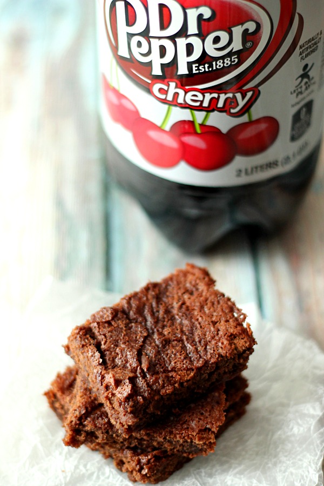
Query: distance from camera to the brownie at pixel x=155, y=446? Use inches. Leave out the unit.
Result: 15.0
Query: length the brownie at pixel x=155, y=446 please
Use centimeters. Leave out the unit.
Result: 6.8
